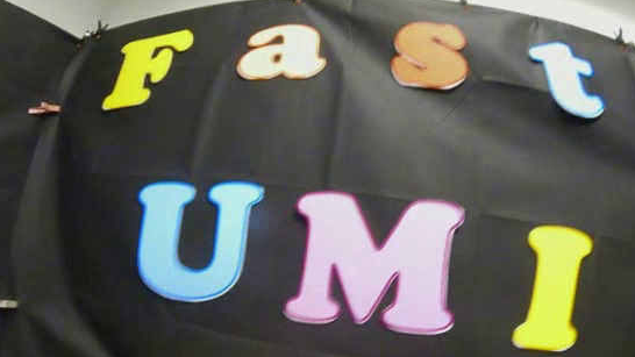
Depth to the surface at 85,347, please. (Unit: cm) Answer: 86.5 cm
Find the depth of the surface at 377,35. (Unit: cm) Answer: 101.7 cm
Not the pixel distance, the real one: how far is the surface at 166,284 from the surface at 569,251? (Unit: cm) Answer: 97.9 cm
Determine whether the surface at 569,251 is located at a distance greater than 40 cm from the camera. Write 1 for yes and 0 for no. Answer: 1
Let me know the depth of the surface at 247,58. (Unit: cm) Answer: 108.5 cm
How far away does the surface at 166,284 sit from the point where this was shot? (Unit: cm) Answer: 87.2 cm
